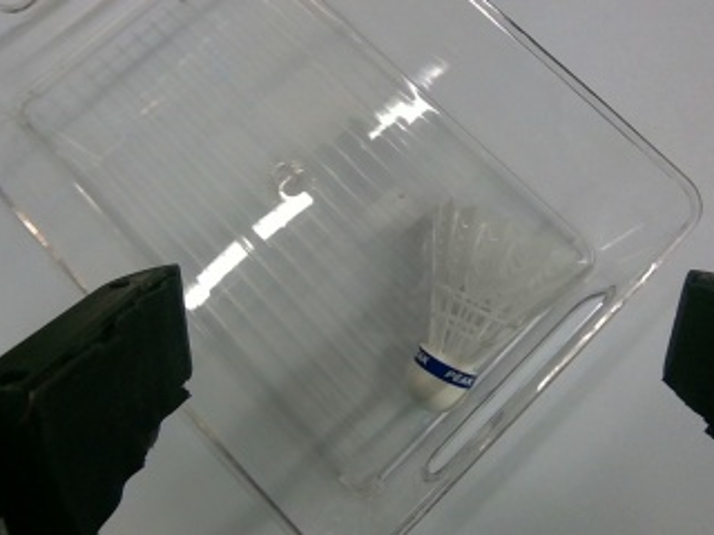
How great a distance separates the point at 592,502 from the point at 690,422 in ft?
0.185

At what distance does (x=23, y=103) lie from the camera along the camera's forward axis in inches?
9.71

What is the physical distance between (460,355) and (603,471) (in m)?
0.079

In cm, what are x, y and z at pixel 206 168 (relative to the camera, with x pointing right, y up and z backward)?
(-7.2, 4.8, -23.5)

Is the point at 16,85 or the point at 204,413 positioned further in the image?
the point at 16,85

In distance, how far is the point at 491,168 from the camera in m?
0.228

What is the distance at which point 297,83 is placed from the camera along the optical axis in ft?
0.788

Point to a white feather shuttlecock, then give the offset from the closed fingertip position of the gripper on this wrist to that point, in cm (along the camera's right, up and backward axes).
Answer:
[460, 306], offset (3.2, -1.0, -10.4)

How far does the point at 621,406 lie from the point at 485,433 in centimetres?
6.2

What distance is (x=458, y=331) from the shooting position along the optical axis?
21.5 centimetres

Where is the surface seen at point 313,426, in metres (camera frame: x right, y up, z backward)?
(-0.019, -0.070, -0.213)

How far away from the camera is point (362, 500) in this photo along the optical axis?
0.679 feet

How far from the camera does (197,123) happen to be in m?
0.239

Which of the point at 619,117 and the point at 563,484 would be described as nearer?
the point at 563,484

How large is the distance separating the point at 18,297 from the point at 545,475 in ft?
0.823

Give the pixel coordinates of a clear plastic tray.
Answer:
[645, 168]

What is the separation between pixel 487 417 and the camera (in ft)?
0.686

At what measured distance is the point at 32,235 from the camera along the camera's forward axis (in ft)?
0.772
